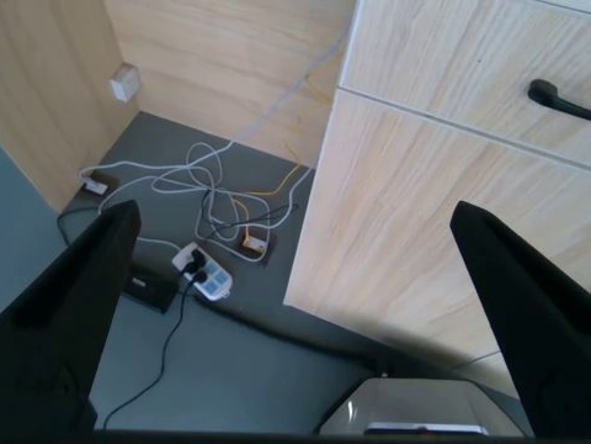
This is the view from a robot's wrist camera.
**Question:** Of the point at (97, 179) and the drawer fronts at (467, 186), which sits deeper in the scene?
**Answer:** point at (97, 179)

**Question:** What is the distance between the camera and the power strip at (216, 283), in cm? Number only.
**Answer:** 100.1

**Question:** In terms of distance to the camera, which is greater: the point at (362, 144) or the point at (81, 163)?
**Answer:** point at (81, 163)

**Question:** Give the 3D distance separating the power strip at (216, 283) and the drawer fronts at (467, 186). I need it in cm. Number only.
**Answer:** 68.0

